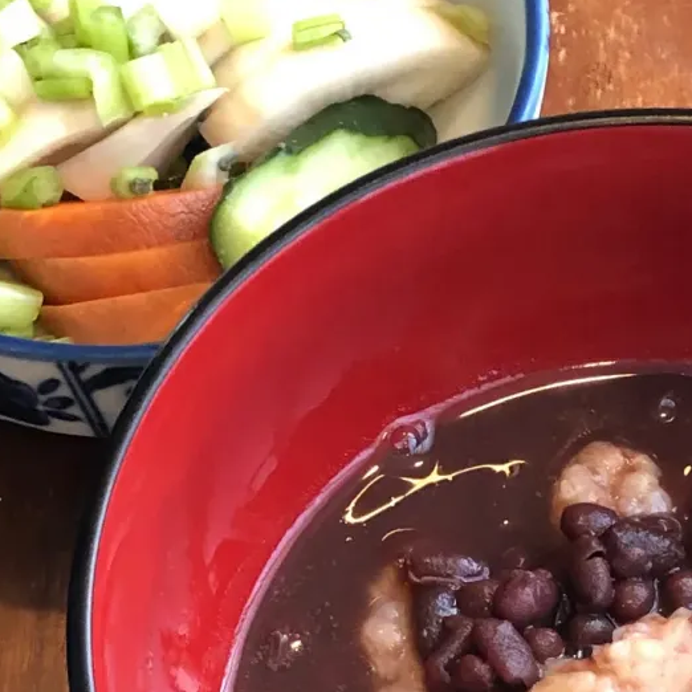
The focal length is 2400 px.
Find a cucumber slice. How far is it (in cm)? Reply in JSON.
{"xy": [314, 169], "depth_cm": 30.8}
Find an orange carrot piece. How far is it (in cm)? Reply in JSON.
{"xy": [101, 226], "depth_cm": 30.6}
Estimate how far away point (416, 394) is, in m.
0.290
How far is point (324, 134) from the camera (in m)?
0.316
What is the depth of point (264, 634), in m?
0.279
